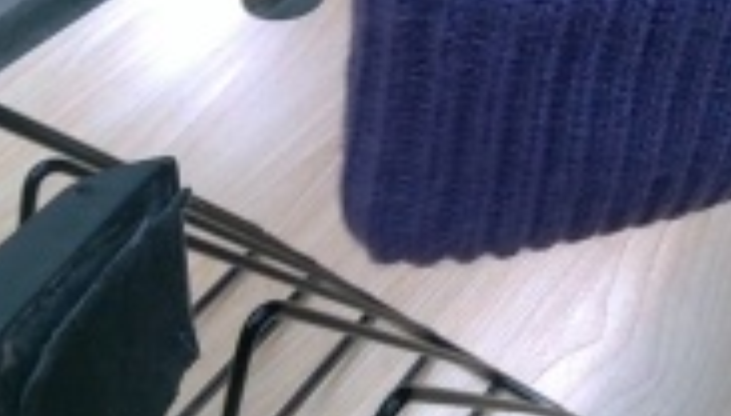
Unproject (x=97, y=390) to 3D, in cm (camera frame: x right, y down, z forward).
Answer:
(-2.3, 1.5, 7.7)

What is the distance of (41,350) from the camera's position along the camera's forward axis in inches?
2.71

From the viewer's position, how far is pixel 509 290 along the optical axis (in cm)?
37.1

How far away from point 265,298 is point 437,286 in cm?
7.4

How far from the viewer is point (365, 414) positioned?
0.342 m

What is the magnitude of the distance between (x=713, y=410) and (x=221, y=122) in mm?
268

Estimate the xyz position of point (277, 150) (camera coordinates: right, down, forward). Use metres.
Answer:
(-0.042, -0.029, 0.432)

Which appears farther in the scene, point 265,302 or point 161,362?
point 265,302

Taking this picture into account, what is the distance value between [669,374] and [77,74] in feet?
1.110

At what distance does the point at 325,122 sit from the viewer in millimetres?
443

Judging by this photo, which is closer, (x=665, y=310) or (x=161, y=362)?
(x=161, y=362)

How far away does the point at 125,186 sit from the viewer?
3.41 inches

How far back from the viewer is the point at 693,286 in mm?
363

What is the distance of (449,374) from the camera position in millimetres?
349

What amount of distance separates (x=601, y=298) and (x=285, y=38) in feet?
0.757

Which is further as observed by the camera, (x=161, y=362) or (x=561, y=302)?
(x=561, y=302)

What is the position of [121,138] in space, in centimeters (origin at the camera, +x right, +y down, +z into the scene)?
(-12.2, -3.6, 44.6)

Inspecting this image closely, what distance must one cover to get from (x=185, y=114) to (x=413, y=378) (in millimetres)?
192

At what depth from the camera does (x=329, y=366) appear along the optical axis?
0.354m

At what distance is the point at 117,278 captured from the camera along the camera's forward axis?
7.9 cm

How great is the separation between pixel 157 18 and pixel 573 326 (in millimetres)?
299
